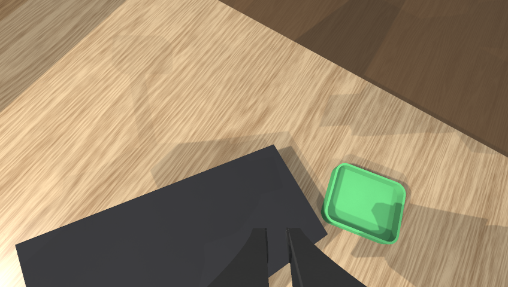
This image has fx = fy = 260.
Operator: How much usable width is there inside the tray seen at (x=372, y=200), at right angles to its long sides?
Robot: 5.6 cm
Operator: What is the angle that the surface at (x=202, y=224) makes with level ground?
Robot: 20 degrees
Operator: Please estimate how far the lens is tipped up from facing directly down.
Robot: 20 degrees
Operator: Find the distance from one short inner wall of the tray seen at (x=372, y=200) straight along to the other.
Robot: 6.7 cm
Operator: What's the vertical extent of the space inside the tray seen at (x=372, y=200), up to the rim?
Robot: 1.1 cm
